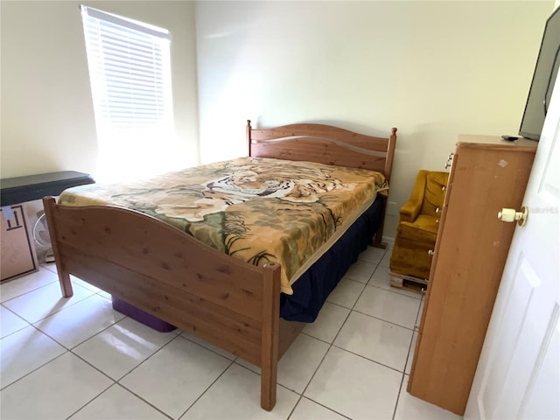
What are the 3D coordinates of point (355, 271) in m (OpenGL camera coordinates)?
(0.65, -0.53, -2.63)

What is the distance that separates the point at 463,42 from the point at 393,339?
2.45m

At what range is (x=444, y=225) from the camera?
1.22 meters

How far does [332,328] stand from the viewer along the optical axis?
1.92 meters

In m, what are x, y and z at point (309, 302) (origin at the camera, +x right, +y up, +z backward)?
(0.15, -0.46, -1.51)

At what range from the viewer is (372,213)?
2.64 m

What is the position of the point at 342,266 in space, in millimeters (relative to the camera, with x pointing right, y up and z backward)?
(413, -373, -2008)

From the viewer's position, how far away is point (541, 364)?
75cm

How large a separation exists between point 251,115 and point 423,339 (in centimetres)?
312

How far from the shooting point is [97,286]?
6.14 ft

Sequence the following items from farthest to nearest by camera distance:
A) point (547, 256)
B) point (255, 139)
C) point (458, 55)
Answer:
1. point (255, 139)
2. point (458, 55)
3. point (547, 256)

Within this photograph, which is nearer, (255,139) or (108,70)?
(108,70)

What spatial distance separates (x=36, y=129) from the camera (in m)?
2.60

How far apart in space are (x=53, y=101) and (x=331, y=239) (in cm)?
269

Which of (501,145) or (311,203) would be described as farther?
(311,203)

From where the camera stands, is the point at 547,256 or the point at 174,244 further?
the point at 174,244

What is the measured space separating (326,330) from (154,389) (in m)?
1.01

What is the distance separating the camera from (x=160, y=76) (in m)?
3.62

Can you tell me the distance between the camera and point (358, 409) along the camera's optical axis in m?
1.40

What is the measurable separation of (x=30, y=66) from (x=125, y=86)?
87 centimetres

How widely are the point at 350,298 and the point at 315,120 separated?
2.00 m

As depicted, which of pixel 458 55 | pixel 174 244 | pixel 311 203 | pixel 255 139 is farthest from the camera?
pixel 255 139

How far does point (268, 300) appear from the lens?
46.9 inches
